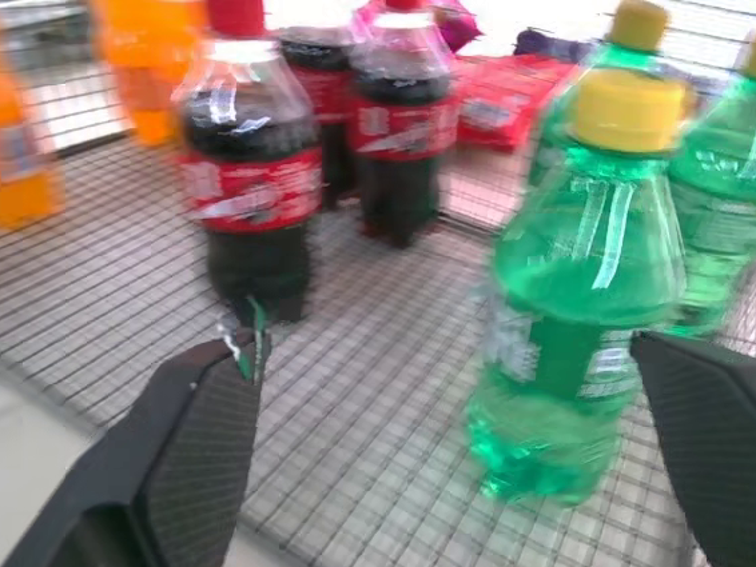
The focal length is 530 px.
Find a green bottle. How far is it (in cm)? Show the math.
Pixel: (581, 295)
Edges: (492, 271), (676, 302)
Span in pixels = √((676 − 492)² + (302 − 271)²) = 187 px
Real span ≈ 5.8 cm
Distance from the camera = focal length × real span / span in pixels = 530 × 5.8 / 187 = 16.4 cm
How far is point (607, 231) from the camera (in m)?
0.155
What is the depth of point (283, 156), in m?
0.236
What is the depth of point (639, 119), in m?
0.142
